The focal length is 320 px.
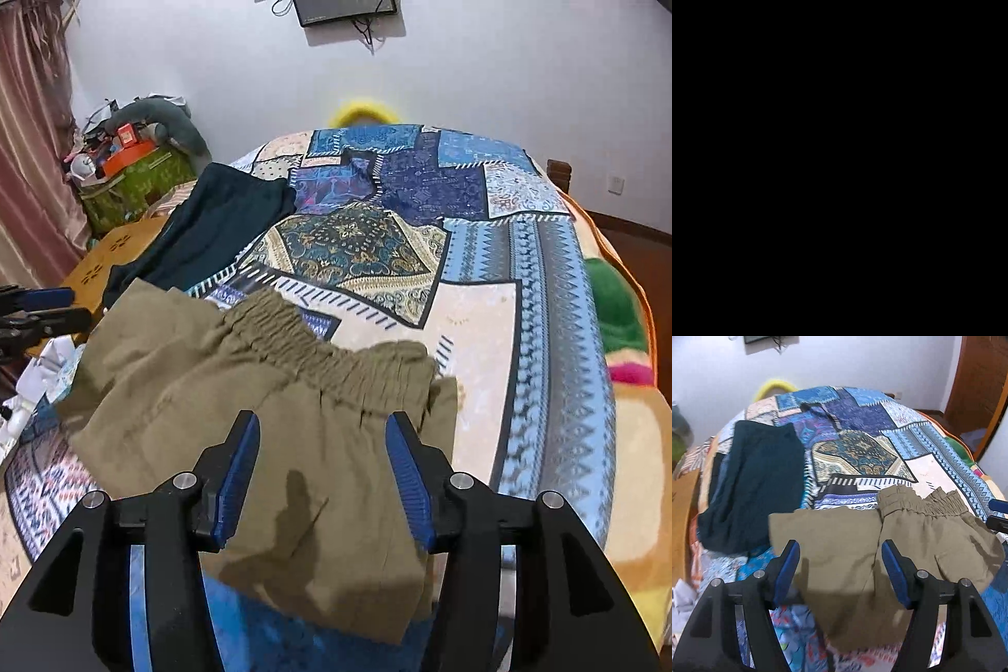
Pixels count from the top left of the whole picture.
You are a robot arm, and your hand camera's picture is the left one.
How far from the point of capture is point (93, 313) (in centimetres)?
53.7

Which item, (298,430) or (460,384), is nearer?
(298,430)

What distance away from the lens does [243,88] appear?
1.13 meters

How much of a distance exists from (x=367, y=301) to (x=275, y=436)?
17.6 centimetres

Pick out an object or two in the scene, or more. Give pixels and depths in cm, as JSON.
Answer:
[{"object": "gathered elastic waistband", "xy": [330, 351], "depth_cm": 22.7}]

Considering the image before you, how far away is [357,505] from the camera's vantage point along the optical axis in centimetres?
15.4

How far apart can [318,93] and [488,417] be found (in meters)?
1.46

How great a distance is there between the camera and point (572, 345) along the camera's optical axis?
218mm

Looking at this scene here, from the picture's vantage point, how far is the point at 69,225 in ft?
4.07

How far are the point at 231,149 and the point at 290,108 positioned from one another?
0.41 metres

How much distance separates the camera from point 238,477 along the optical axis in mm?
81

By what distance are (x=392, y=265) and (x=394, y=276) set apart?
0.02m

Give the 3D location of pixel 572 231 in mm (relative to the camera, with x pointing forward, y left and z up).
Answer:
(305, -298, 132)

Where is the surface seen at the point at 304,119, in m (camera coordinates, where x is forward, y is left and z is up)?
(1.228, 0.132, 1.006)

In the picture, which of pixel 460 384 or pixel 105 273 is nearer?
pixel 460 384

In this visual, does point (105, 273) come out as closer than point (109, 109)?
Yes

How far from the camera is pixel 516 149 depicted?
1.661 feet

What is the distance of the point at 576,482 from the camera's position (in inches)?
5.54
